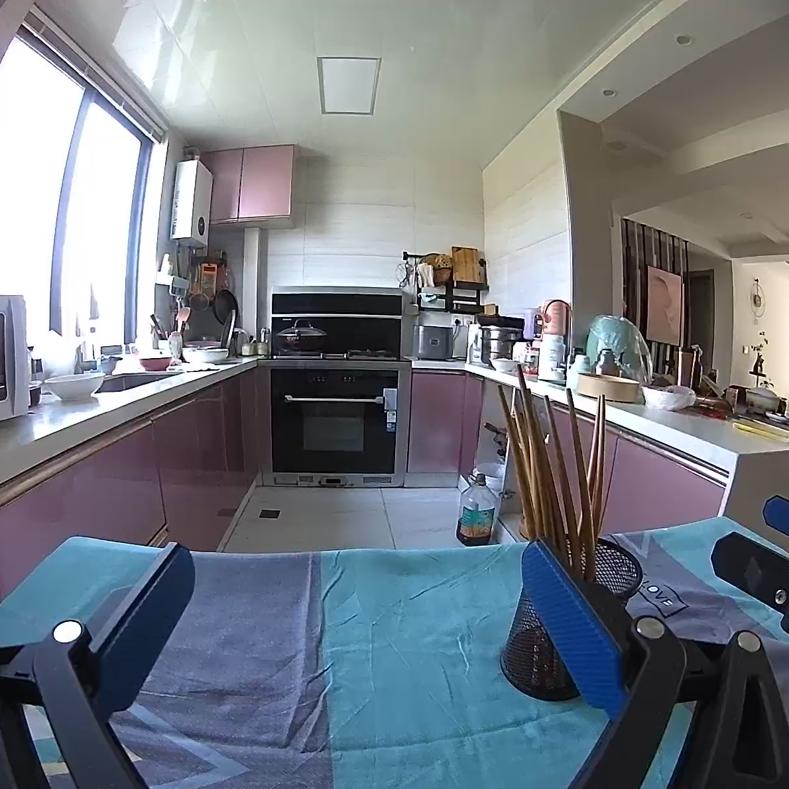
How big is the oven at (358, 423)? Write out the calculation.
True size ≈ 78.9 cm
Edges: (271, 421), (407, 425)
Size in the image = √((407 − 271)² + (425 − 421)²) = 136 px
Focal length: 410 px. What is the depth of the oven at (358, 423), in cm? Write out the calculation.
Distance from the camera = focal length × true size / size in the image = 410 × 78.9 / 136 = 237.9 cm
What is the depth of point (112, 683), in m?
0.06
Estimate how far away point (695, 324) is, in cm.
266.0
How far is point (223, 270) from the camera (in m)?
2.49
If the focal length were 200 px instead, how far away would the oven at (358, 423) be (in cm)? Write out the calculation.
Distance from the camera = focal length × true size / size in the image = 200 × 78.9 / 136 = 116.0 cm
